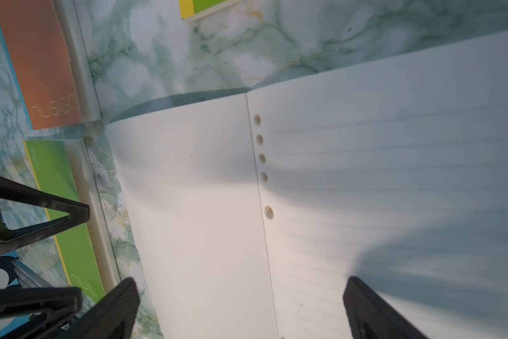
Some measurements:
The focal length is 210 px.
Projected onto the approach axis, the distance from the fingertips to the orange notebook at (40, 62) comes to 16cm.
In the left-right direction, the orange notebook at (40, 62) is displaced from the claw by 18cm to the left.
